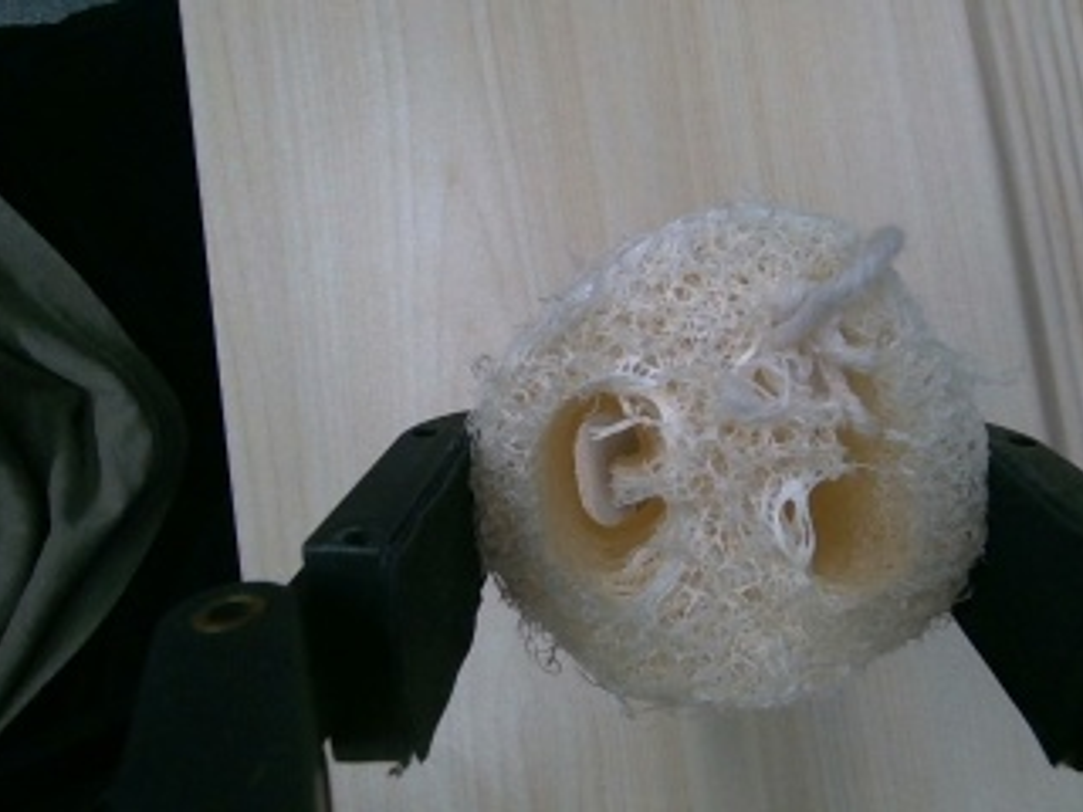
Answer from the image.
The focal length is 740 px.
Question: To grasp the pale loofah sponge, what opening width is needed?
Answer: 2.1 inches

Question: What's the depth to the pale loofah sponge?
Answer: 2.8 inches

